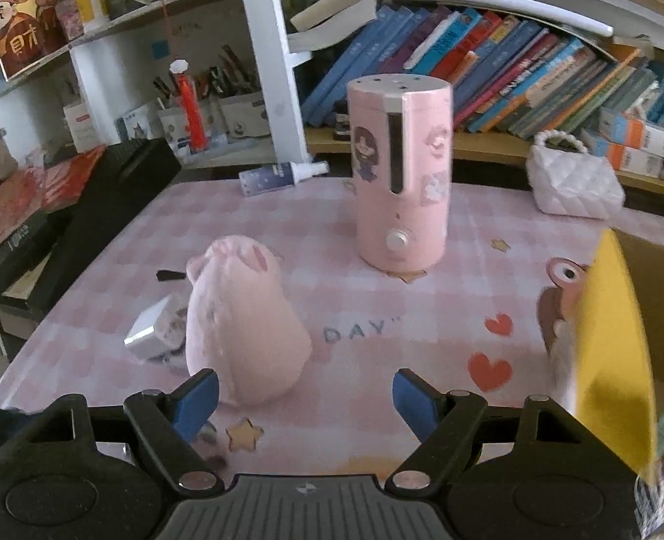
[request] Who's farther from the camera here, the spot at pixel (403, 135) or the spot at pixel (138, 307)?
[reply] spot at pixel (138, 307)
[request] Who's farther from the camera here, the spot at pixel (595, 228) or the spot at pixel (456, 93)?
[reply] spot at pixel (456, 93)
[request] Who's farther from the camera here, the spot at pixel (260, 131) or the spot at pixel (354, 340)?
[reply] spot at pixel (260, 131)
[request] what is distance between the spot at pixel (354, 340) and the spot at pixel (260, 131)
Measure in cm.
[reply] 49.7
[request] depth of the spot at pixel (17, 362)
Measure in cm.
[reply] 27.7
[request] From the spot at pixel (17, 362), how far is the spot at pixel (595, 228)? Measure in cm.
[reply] 69.1
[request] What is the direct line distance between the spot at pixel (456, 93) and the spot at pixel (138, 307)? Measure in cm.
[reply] 49.2
